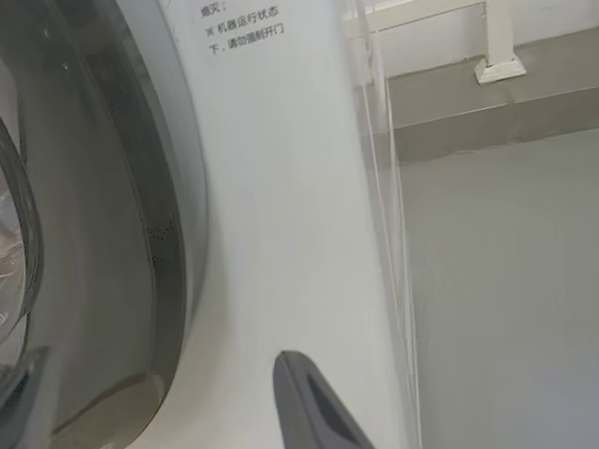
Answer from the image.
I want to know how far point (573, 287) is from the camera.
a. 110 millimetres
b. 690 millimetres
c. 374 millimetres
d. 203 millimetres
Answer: b
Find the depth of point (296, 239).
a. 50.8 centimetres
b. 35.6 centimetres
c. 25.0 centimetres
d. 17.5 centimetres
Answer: c
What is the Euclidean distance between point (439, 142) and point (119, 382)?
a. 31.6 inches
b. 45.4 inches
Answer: a
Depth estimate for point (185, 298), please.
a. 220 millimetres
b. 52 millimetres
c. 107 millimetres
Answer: a
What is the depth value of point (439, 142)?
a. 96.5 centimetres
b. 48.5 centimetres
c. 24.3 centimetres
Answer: a
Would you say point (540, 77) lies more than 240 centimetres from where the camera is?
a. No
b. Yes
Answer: a
